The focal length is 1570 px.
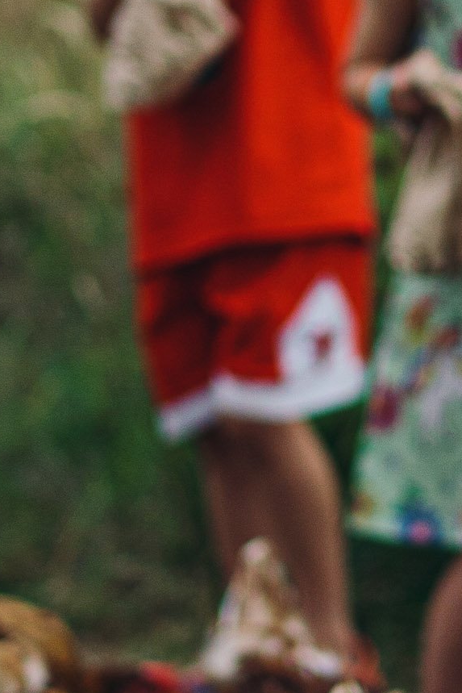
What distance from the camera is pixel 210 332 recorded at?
2.69 metres

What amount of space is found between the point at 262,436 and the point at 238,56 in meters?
0.63

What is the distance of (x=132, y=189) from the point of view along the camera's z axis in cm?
274

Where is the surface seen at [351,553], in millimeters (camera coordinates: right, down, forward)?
(231, 394, 3006)

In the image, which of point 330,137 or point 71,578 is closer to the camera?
point 330,137

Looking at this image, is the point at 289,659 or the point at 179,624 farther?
the point at 179,624

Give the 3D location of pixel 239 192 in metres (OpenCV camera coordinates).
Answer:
(0.01, -0.25, 2.50)

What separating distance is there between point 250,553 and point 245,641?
0.40ft

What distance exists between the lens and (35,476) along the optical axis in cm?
379

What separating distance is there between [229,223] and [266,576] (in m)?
0.61

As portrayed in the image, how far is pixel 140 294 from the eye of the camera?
2747mm

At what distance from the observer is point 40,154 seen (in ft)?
15.5

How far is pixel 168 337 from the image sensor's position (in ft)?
8.82

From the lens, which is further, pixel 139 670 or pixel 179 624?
pixel 179 624

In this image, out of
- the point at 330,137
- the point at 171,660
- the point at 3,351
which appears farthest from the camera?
the point at 3,351

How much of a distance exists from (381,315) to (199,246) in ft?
2.16

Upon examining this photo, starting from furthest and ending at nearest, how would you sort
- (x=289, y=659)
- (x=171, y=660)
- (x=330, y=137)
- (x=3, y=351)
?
(x=3, y=351), (x=171, y=660), (x=330, y=137), (x=289, y=659)

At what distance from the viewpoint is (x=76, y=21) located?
446 cm

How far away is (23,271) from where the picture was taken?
4.78 metres

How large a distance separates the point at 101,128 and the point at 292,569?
1.85m

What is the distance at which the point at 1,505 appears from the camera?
12.1 ft

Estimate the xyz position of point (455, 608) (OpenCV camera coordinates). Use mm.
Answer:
(313, 365, 2194)

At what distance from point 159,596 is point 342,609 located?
75cm
